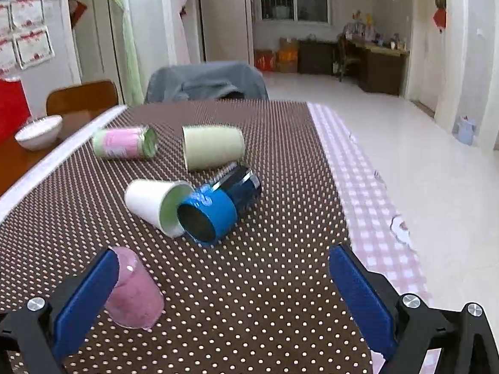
In a depth map where nearer surfaces are rendered brighter, which of the white cup located at (x=152, y=200) or the pink cup located at (x=135, y=304) would appear darker?
the white cup
If the arm drove the camera straight at either of the white cup located at (x=152, y=200) or the pink cup located at (x=135, y=304) at the same speed, which would leave more time to stop before impact?
the white cup
In a y-up frame laid over the photo, is the y component of the offset vector from the blue cup located at (x=209, y=213) toward the pink cup located at (x=135, y=304) positive or negative?
negative
